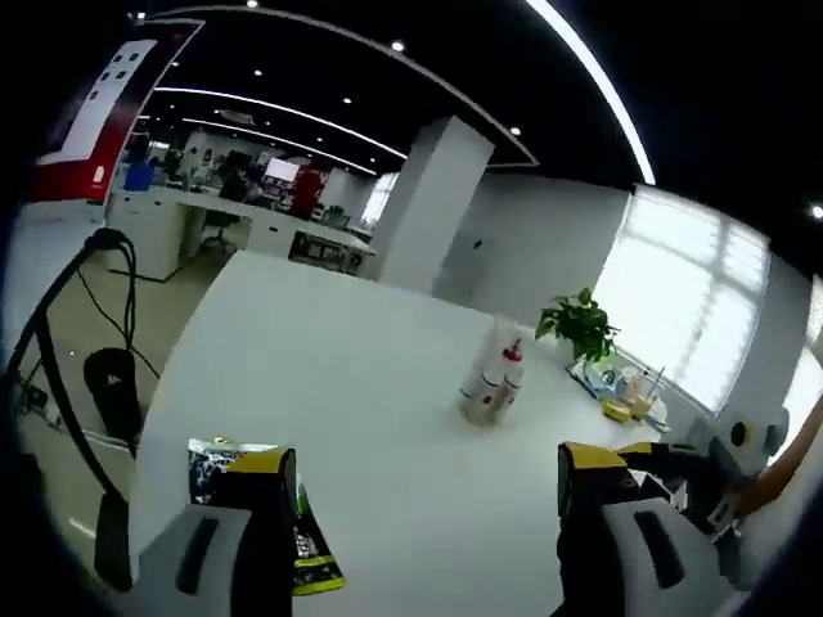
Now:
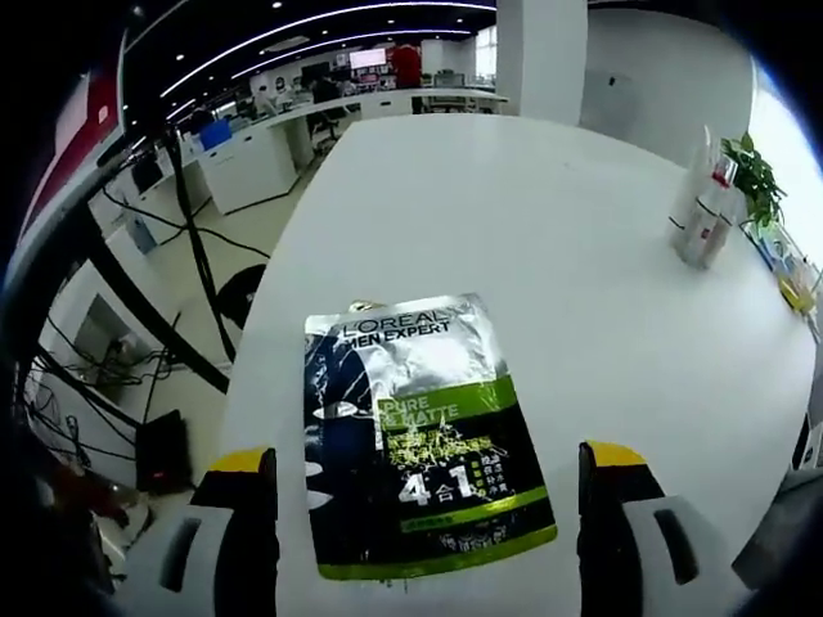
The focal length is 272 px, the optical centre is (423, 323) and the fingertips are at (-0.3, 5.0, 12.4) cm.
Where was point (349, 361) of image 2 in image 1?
[215, 473]
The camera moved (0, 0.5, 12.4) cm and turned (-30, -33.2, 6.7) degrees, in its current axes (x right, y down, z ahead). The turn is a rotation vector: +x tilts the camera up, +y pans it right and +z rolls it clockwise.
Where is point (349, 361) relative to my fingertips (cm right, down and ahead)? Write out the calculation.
In image 1: (215, 473)
Lens distortion: too large to triangulate
Depth by eye: about 14.8 cm
Right of the camera: about -4.2 cm
Down from the camera: about 2.1 cm
Offset = (right, down, depth) - fingertips = (-4.2, 2.1, 14.8) - (-0.3, 5.0, 12.4) = (-3.9, -2.9, 2.4) cm
Between the fingers? no
